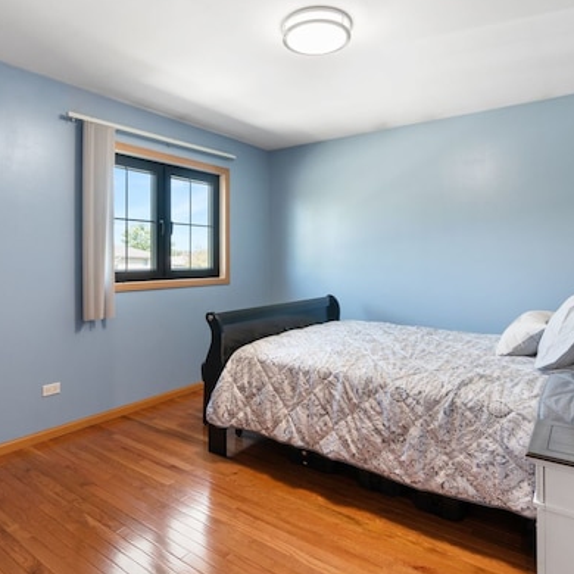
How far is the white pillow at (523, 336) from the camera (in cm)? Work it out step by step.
Opposite edges: (496, 353), (552, 312)
Real span ≈ 39.2 cm
Span in the image = √((552 - 496)² + (353 - 312)²) = 69 px
Focal length ≈ 420 px
Distance from the camera = focal length × real span / span in the image = 420 × 39.2 / 69 = 238.6 cm
